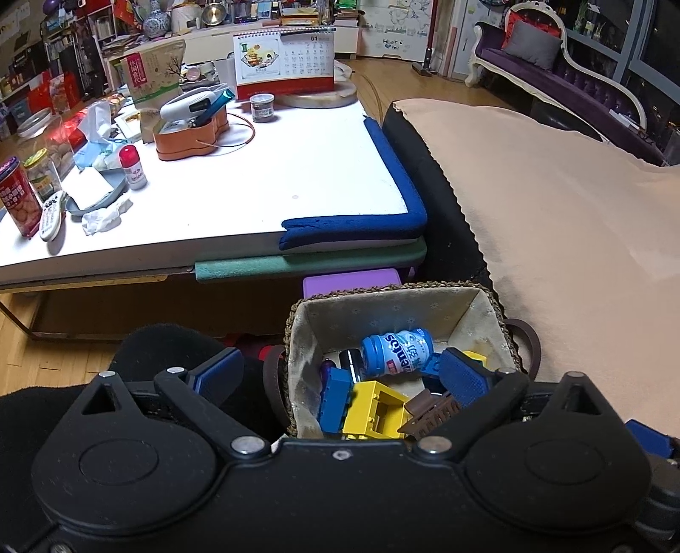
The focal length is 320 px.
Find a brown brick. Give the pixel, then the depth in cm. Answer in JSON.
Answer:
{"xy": [432, 415], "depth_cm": 26.5}

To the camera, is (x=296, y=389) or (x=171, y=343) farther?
(x=296, y=389)

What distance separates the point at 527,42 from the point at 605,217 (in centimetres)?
196.4

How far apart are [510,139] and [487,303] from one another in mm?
382

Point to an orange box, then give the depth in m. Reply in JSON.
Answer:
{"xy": [191, 136], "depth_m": 0.501}

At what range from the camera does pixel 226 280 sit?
43.7 centimetres

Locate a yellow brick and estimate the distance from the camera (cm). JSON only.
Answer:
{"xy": [374, 409], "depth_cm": 28.4}

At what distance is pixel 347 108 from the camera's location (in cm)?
69.7

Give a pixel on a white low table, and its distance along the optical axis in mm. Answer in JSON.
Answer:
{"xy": [255, 183], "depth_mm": 484}

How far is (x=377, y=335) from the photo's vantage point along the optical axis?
36.3 centimetres

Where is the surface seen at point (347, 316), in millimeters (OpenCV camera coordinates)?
(5, 41, 338)

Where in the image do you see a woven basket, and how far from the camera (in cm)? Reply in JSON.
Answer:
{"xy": [485, 294], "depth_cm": 32.8}

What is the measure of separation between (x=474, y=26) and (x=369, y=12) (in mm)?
825

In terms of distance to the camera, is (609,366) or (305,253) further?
(305,253)

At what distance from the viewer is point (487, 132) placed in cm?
51.2

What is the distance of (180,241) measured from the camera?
40.3 centimetres

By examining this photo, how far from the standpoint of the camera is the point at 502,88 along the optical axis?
1874mm

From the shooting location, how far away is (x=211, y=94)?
19.71 inches

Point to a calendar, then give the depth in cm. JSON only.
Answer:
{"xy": [283, 64], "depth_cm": 60.1}

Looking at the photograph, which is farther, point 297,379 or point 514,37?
point 514,37

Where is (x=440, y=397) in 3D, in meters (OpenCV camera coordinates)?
(0.096, 0.117, 0.285)

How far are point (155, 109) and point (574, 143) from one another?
0.978 meters

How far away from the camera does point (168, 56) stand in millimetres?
476
